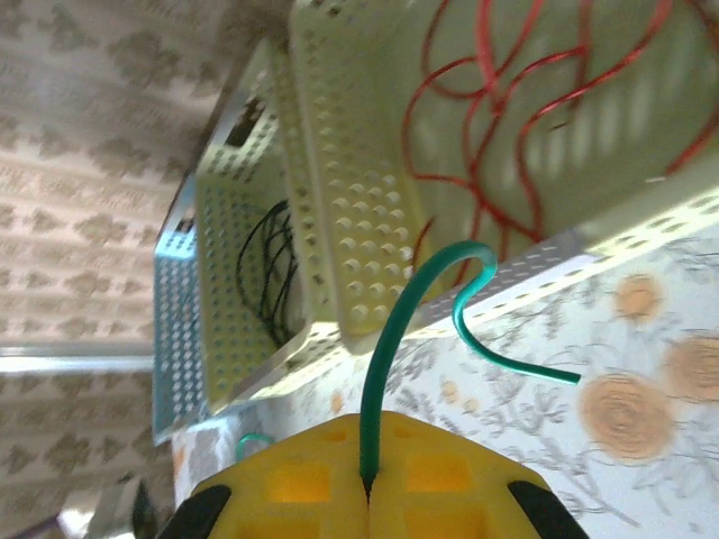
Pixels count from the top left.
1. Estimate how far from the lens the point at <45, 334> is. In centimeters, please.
The camera is 79.9 centimeters from the point at <45, 334>.
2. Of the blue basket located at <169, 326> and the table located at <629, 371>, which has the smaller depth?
The table is nearer the lens.
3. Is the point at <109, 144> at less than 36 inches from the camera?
Yes
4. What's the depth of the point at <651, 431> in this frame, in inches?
Its depth is about 7.6 inches.
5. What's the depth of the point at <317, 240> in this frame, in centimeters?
Estimated at 31.3 centimeters.
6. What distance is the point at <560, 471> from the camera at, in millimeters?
Somewhere near 223 millimeters.
